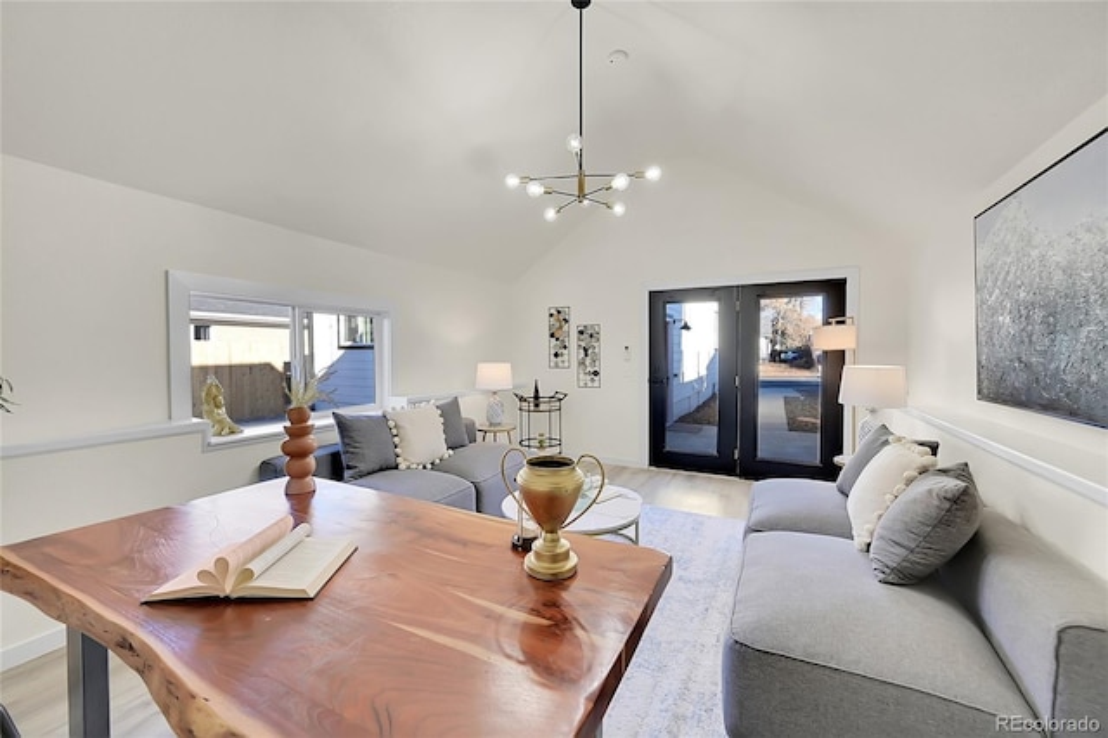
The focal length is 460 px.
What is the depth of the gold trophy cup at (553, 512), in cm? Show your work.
Edge pixels: (553, 453), (553, 581)
Physical span ≈ 27.7 cm
Span in pixels = 581 − 453 = 128 px
Depth = focal length × physical span ÷ span in pixels = 460 × 27.7 ÷ 128 = 99.5 cm
